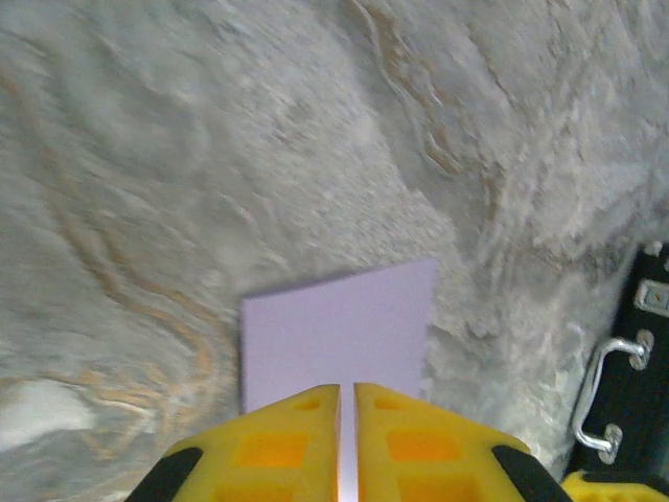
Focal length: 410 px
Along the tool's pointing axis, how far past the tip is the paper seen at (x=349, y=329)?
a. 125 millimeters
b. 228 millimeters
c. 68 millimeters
c
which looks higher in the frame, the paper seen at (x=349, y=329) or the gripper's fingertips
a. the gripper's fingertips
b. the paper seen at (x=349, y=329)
b
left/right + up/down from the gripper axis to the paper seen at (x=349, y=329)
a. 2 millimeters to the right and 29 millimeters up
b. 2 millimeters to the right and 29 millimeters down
b
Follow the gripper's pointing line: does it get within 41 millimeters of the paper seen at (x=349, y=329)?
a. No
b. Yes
b
